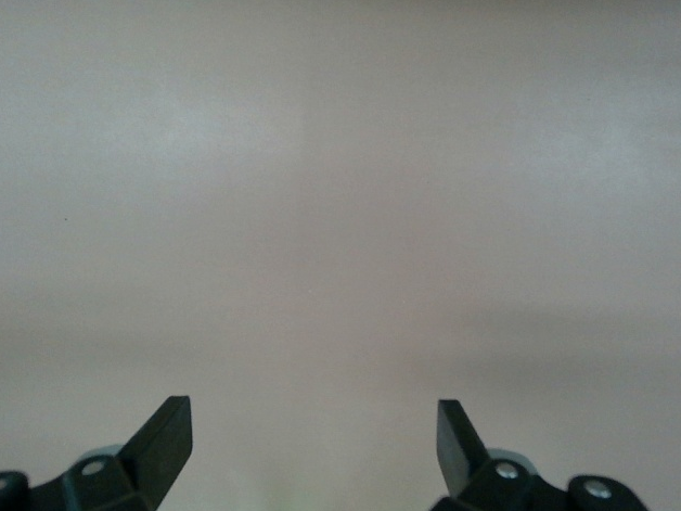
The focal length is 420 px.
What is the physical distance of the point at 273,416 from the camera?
2.070 feet

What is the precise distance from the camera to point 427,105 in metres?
0.556

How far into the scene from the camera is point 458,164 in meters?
0.565

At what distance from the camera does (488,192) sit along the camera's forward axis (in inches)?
22.34

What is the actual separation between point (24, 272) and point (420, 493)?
0.680 meters

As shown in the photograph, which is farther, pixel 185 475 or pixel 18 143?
pixel 185 475

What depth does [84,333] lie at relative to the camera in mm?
630

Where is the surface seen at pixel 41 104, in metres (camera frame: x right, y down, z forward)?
(-0.418, -0.211, 0.586)

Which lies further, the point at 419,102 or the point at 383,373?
the point at 383,373

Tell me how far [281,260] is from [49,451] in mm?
486

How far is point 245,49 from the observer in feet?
1.835

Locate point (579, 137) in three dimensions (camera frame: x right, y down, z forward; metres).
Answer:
(0.318, -0.157, 0.550)

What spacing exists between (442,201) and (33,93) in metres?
0.588

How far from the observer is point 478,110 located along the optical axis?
0.553 meters

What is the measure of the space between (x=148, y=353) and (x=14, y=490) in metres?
0.579

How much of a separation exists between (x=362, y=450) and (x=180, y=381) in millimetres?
294

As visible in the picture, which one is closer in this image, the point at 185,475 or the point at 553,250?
the point at 553,250

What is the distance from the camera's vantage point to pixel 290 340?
0.613 meters

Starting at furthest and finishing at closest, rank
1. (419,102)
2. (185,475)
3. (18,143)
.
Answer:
(185,475), (18,143), (419,102)

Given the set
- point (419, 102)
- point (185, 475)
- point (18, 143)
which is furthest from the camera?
point (185, 475)

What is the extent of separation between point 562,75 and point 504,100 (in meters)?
0.079

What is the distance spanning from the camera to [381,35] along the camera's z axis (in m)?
0.547

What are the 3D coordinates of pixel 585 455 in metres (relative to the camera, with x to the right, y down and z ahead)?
(0.361, 0.295, 0.609)
